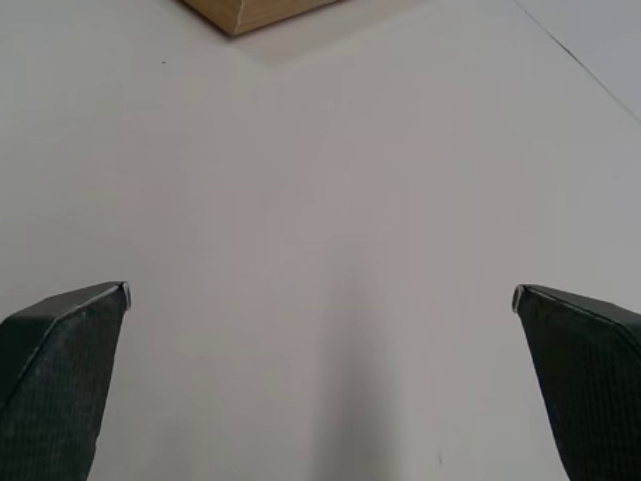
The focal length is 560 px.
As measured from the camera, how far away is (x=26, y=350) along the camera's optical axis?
0.209ft

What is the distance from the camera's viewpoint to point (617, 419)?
0.237ft

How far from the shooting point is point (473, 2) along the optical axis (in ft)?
1.062

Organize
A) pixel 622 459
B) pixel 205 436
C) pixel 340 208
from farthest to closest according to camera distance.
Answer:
pixel 340 208 > pixel 205 436 > pixel 622 459

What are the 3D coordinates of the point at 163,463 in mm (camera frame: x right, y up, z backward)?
(-31, -44, -106)

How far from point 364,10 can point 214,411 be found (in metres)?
0.215

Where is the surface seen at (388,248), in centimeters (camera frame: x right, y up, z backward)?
(2.1, -0.2, -17.1)

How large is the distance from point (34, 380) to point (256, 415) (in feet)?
0.223

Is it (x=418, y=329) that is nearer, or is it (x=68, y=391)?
(x=68, y=391)

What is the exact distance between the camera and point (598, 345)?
77 mm

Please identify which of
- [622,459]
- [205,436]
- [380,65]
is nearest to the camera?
[622,459]

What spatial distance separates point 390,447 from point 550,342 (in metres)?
0.056

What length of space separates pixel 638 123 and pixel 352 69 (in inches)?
6.62

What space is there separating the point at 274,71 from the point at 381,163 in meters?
0.054

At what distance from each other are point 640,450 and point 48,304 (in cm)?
7.9

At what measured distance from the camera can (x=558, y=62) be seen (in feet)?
1.020

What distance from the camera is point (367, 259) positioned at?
0.541ft

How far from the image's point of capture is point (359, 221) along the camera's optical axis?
174 millimetres

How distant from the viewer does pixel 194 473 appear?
0.109 metres

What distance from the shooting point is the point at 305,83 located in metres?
0.210

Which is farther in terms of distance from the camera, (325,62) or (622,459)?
(325,62)

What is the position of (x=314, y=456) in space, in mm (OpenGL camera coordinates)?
(-1, -49, -123)

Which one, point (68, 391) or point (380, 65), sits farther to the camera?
point (380, 65)
